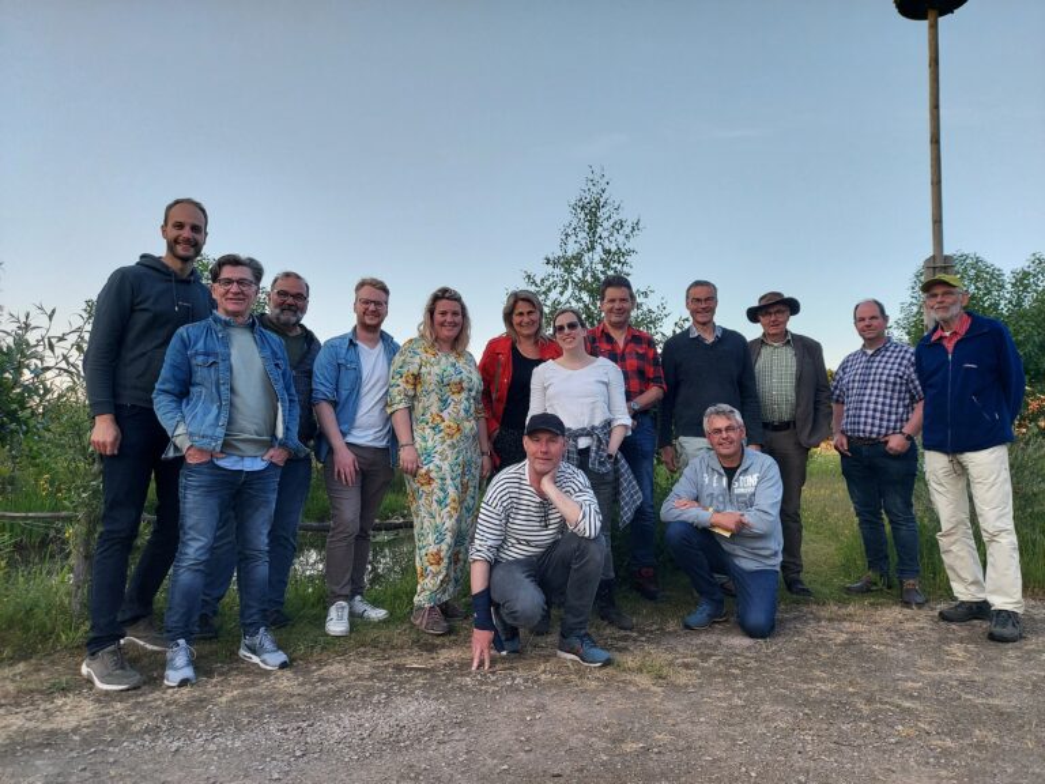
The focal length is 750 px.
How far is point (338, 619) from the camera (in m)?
3.75
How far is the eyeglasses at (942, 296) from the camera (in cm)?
378.6
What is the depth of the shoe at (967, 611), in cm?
389.0
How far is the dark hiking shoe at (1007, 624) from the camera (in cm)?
366.0
